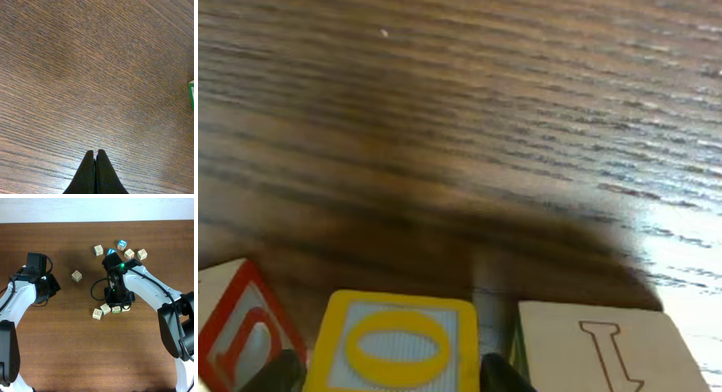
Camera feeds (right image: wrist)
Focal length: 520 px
depth at the point at (270, 166) = 0.096m
the point at (519, 232) observed depth = 0.103m
depth at the point at (200, 165) = 0.095m
camera-to-point at (678, 139) distance = 0.096m
